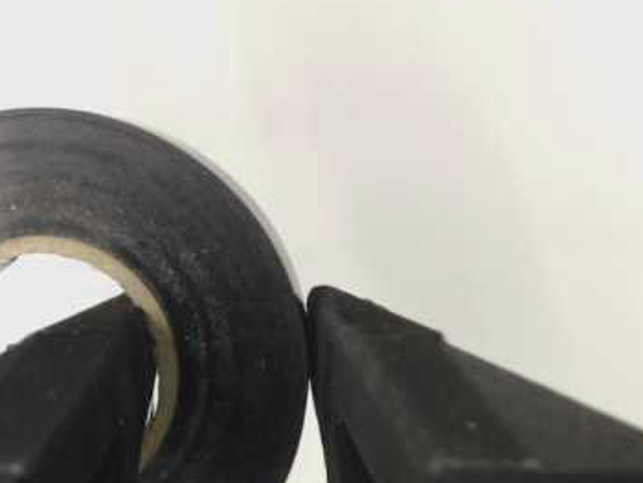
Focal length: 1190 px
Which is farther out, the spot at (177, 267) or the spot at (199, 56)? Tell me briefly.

The spot at (199, 56) is farther.

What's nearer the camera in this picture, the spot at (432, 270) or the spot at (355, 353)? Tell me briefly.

The spot at (355, 353) sits closer.

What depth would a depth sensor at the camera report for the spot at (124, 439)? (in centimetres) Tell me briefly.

Roughly 14.0 centimeters from the viewpoint.

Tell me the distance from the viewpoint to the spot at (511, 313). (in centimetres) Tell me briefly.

Roughly 24.8 centimeters.

